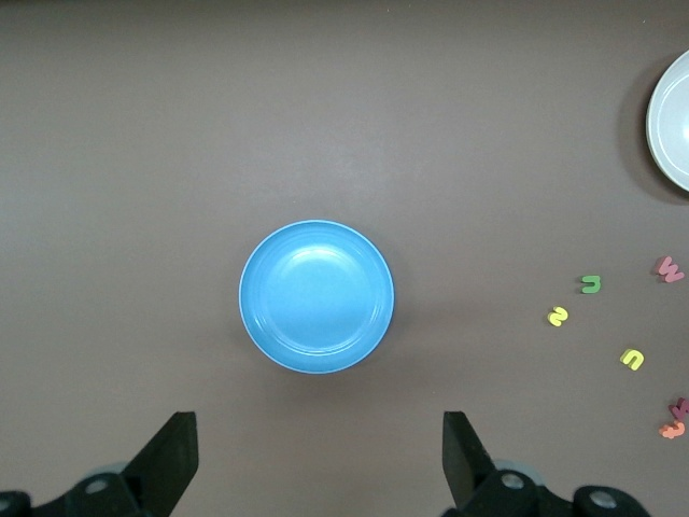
In the photo, does the blue plate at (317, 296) appear to the left of the hand? Answer: yes
Report the distance the blue plate lies ahead of the fingertips along the gripper's heading. Report lengths in mm. Answer: 385 mm
